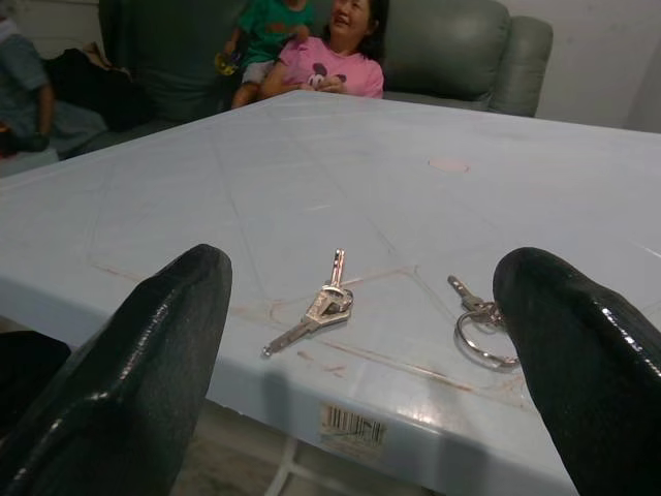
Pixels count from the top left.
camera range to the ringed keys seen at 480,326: 23.2 cm
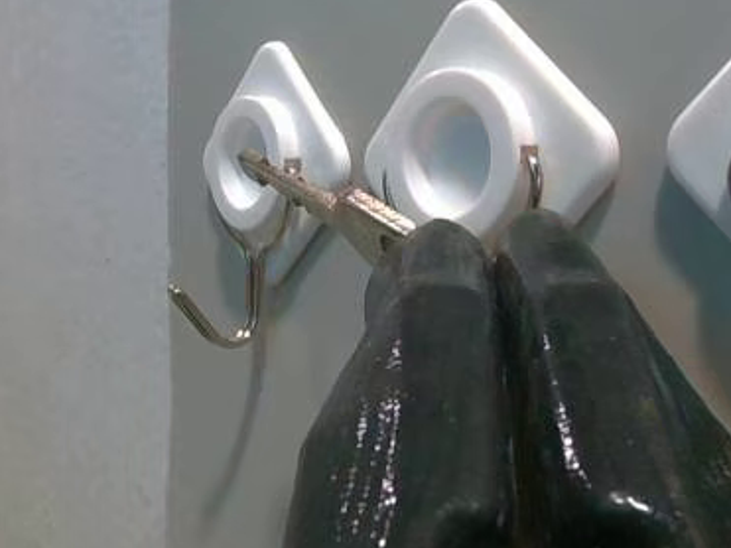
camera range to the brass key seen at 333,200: 14.8 cm
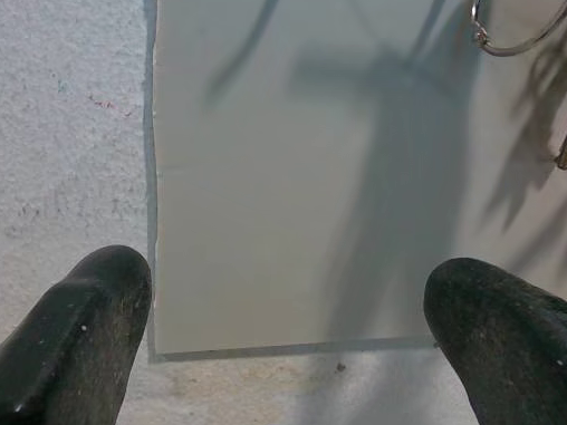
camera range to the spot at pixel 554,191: 21.9 cm
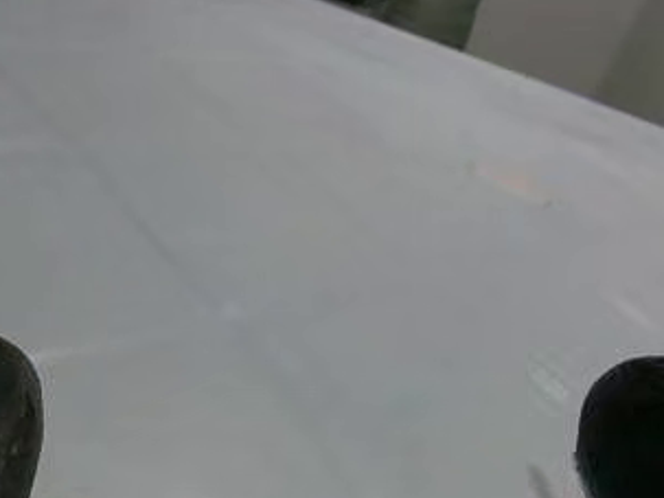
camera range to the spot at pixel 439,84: 71.9 cm
